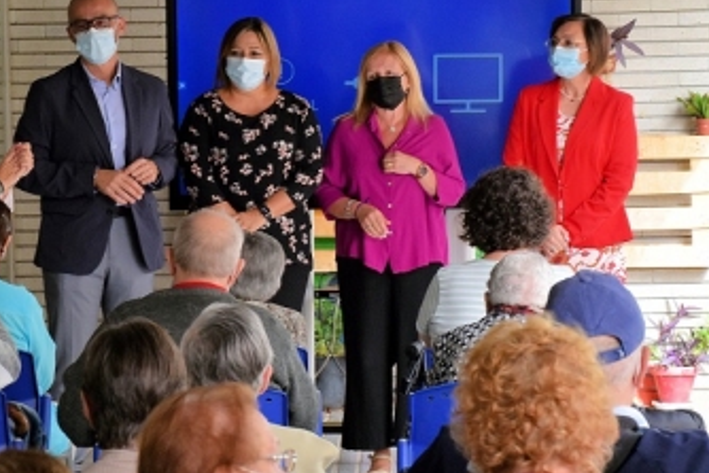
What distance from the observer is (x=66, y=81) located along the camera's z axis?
7.51m

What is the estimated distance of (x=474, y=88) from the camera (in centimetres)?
952

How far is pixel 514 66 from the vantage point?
9.49 m

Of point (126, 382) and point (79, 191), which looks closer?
point (126, 382)

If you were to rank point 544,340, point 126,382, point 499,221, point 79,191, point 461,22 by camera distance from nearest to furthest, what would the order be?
1. point 544,340
2. point 126,382
3. point 499,221
4. point 79,191
5. point 461,22

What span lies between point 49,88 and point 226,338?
12.2ft

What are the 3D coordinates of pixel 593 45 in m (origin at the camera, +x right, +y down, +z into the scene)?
(1.01, -0.81, 7.57)

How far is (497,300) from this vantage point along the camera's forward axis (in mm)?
4818

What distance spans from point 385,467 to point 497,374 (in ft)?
15.6

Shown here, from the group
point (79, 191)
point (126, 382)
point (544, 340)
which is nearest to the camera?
point (544, 340)

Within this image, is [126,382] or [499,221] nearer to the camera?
[126,382]

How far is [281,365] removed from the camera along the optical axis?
482 cm

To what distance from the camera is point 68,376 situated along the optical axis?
4395 mm

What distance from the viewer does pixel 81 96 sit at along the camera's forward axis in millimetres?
7480

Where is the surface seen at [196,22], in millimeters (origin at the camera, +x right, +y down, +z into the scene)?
(-846, -1148, 9525)

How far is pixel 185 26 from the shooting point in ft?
31.2

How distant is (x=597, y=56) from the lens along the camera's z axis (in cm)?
758

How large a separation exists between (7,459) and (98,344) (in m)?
1.69

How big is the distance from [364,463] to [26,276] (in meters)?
3.09

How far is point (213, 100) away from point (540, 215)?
81.7 inches

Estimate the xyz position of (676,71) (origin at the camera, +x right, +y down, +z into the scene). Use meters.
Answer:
(1.74, -0.90, 9.73)

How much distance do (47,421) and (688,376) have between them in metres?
4.79
